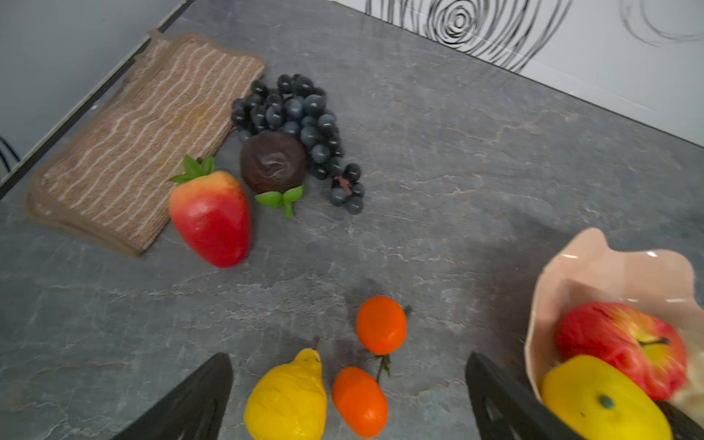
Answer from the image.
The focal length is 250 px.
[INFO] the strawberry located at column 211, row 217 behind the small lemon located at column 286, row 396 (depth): 4 cm
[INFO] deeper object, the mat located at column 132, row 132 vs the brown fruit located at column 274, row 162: The mat
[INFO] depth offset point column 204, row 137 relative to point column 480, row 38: -18 cm
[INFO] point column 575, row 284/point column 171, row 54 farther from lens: Point column 171, row 54
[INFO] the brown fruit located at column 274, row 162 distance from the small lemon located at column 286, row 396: 16 cm
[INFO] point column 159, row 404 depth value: 7 cm
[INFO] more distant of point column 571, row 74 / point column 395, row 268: Point column 571, row 74
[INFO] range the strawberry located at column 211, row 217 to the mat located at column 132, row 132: 14 cm
